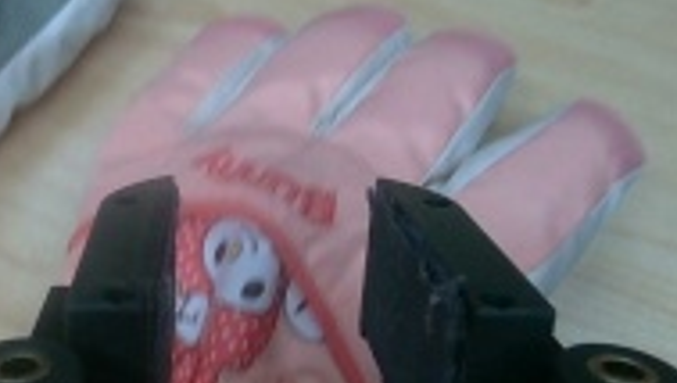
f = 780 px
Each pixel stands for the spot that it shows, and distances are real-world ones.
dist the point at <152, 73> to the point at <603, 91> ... 129mm.
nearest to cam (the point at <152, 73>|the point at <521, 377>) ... The point at <521, 377>.
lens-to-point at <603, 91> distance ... 240mm.
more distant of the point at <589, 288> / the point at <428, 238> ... The point at <589, 288>.
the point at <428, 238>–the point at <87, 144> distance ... 141mm.
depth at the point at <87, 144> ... 205mm.
